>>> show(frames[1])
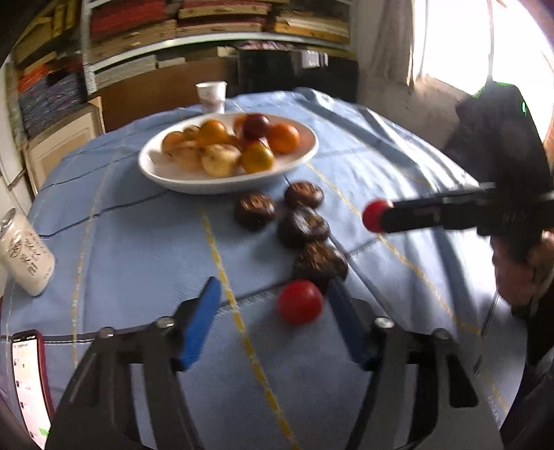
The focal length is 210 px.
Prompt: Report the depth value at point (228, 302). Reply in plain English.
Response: Point (228, 302) has a depth from the camera of 0.151 m.

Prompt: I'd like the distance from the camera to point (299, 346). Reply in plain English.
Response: Along the camera's viewing axis, point (299, 346) is 0.128 m out.

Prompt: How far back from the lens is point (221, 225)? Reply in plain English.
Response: In this image, the depth of point (221, 225) is roughly 0.205 m.

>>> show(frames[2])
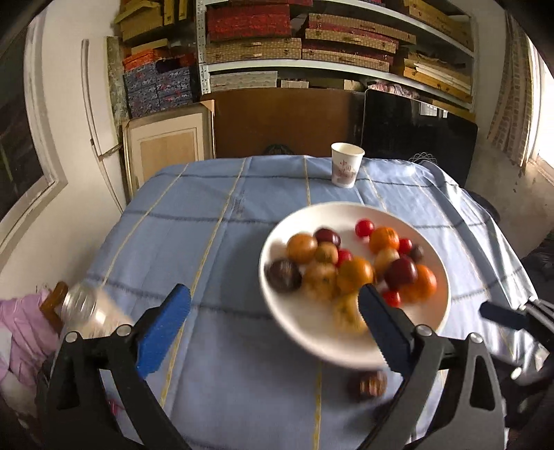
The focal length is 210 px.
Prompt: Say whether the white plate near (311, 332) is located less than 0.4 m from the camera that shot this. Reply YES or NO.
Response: YES

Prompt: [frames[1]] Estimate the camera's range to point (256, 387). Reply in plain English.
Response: From the look of it, point (256, 387) is 0.107 m from the camera.

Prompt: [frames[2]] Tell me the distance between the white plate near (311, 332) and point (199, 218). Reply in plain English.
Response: The Euclidean distance from the white plate near (311, 332) to point (199, 218) measures 0.270 m.

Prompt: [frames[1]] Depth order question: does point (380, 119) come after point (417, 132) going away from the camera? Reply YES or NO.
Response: NO

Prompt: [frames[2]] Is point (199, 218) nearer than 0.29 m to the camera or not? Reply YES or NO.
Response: NO

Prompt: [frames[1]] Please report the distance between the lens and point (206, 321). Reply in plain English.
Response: Point (206, 321) appears at a camera distance of 0.089 m.

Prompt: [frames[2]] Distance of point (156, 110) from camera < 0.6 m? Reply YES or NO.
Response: NO

